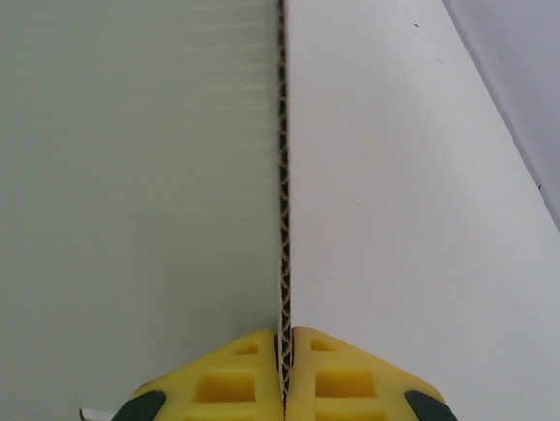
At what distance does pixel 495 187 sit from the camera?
1.148 ft

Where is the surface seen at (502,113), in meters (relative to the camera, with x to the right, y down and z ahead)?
(0.226, -0.099, 0.379)

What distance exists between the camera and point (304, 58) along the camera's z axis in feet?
1.025

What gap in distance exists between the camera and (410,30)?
0.362 metres

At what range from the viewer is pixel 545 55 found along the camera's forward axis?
1.155ft

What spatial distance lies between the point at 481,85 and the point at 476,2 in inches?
3.60

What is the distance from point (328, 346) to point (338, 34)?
313mm

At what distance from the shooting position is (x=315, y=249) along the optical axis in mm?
274

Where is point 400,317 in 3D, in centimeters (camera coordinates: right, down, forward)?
(9.1, 8.0, 28.4)

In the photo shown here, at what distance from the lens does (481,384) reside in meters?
0.294

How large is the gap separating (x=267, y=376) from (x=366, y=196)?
0.804 feet

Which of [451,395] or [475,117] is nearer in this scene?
[451,395]

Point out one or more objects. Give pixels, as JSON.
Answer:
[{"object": "paper box", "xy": [114, 168]}]

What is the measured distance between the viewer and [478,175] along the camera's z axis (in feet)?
1.137

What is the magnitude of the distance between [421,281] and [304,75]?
0.191 m

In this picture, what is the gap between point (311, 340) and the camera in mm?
85

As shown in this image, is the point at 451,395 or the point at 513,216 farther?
the point at 513,216

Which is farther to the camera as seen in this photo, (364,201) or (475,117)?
(475,117)
